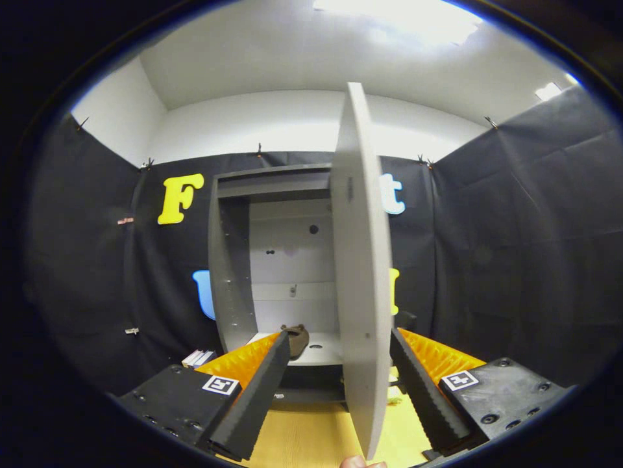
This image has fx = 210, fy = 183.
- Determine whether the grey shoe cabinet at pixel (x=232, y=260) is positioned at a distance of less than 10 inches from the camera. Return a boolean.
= false
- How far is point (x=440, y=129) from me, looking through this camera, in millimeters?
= 1333
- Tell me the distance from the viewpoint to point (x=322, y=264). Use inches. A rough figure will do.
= 31
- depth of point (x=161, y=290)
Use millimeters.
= 868
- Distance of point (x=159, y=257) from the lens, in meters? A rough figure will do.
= 0.90
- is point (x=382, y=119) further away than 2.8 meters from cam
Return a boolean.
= false
